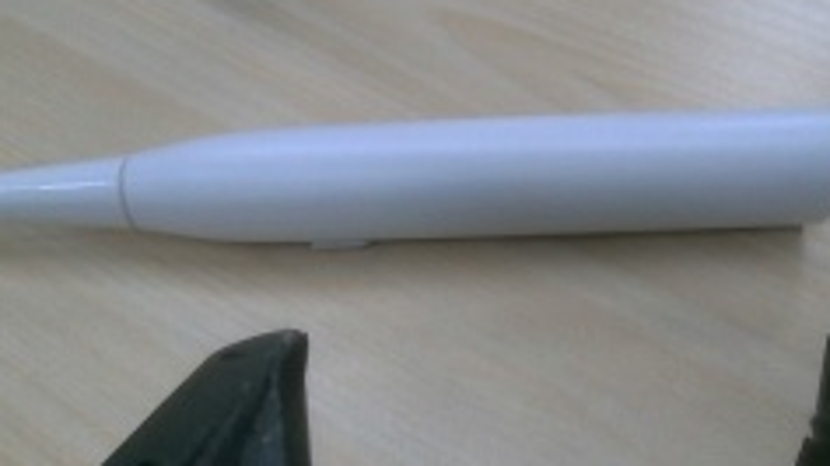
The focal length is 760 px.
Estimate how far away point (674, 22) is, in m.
0.210
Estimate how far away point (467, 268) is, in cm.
16.9
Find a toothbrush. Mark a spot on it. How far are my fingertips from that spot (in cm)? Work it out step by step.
Where the fingertips would meet: pixel (548, 384), depth ≈ 11.2 cm
Toothbrush: pixel (327, 176), depth ≈ 15.9 cm
Forward = object depth - fingertip depth = 15.9 - 11.2 = 4.7 cm
Right of the fingertips ≈ -4.2 cm
Down from the fingertips ≈ -4.0 cm
Total distance = √(forward² + right² + down²) = √(4.7² + (-4.2)² + (-4.0)²) = 7.5 cm
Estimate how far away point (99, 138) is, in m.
0.191
